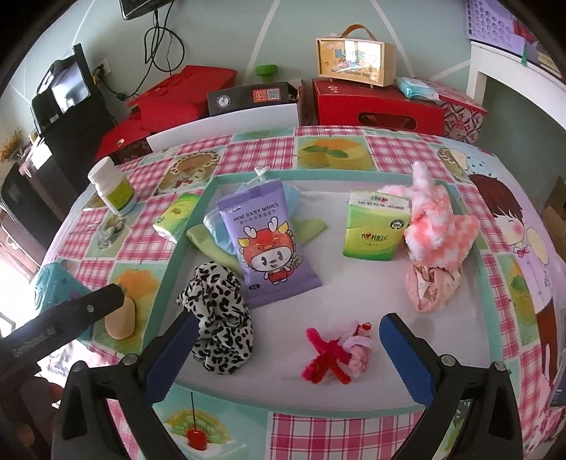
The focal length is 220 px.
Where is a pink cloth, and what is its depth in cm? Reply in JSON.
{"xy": [432, 287], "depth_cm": 13.8}
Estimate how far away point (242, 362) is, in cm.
14.6
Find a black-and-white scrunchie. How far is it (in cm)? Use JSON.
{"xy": [219, 318], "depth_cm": 15.0}
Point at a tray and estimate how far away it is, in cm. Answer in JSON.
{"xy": [188, 234], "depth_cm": 20.3}
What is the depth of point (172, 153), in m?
0.385
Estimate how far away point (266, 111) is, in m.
0.392
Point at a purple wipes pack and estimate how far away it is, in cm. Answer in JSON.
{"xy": [269, 244], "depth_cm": 17.5}
